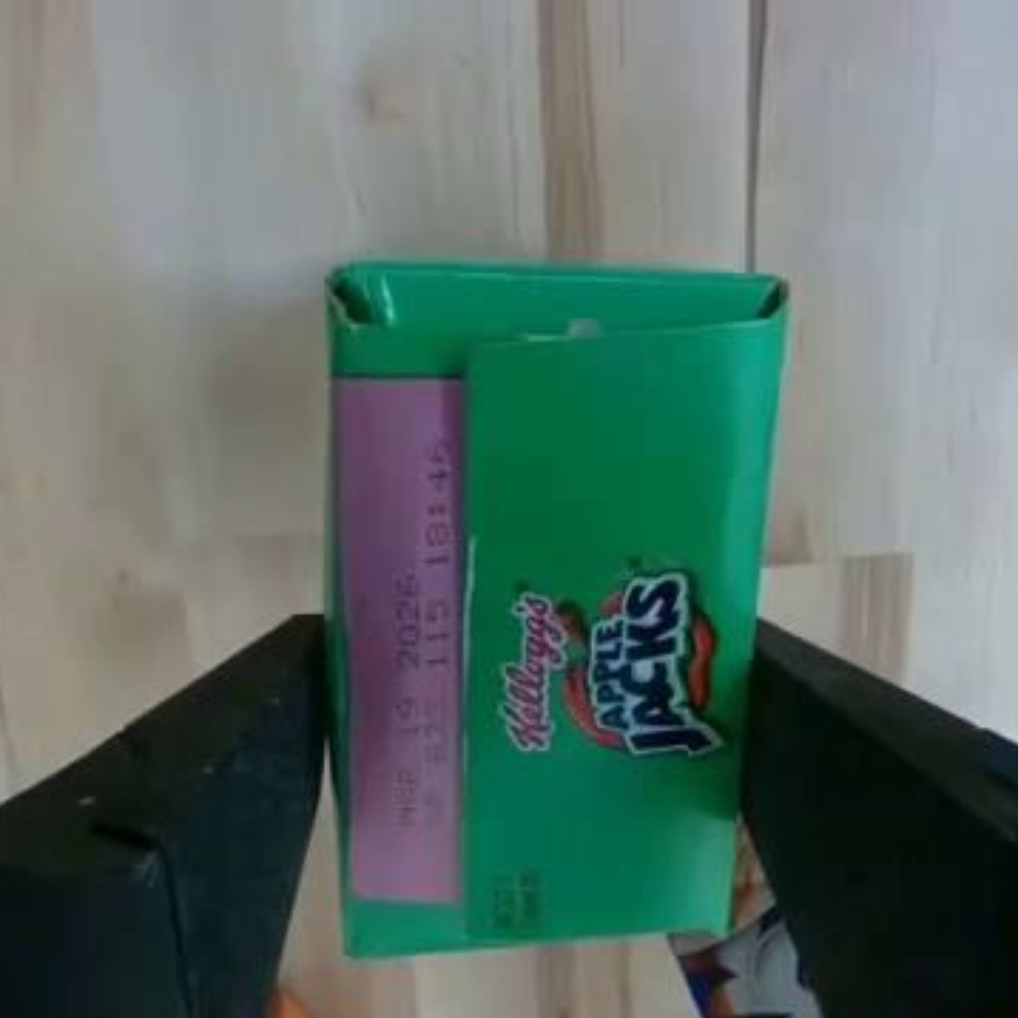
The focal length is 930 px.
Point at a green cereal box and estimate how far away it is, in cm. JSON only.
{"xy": [544, 570], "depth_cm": 8.8}
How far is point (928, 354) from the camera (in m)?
0.21
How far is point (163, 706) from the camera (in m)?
0.08
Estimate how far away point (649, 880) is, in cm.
9.8
